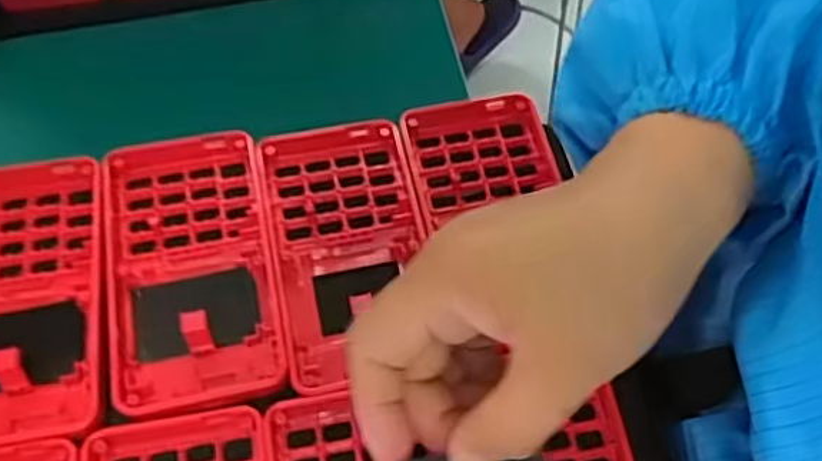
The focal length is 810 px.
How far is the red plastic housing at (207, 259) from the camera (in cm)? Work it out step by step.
Opposite edges: (195, 137), (195, 411)
Physical size ≈ 11.0 cm
Size in the image = 411 - 137 = 274 px
Distance from the camera = focal length * physical size / size in the image = 810 * 11.0 / 274 = 32.5 cm
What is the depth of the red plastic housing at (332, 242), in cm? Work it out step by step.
Opposite edges: (304, 131), (338, 391)
Physical size ≈ 10.8 cm
Size in the image = sqrt((338 - 304)^2 + (391 - 131)^2) = 262 px
Distance from the camera = focal length * physical size / size in the image = 810 * 10.8 / 262 = 33.4 cm
